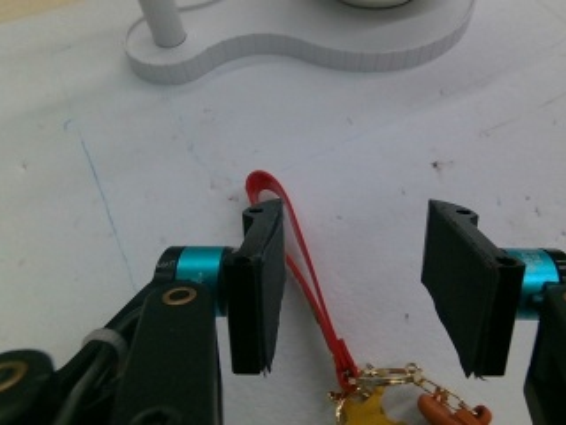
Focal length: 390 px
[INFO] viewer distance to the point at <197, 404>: 5 cm
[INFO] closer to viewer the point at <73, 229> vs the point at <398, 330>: The point at <398, 330>
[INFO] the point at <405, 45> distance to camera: 24 cm
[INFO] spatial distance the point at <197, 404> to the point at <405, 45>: 25 cm
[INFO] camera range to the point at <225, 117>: 24 cm
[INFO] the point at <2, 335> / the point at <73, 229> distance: 5 cm
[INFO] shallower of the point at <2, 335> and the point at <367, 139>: The point at <2, 335>
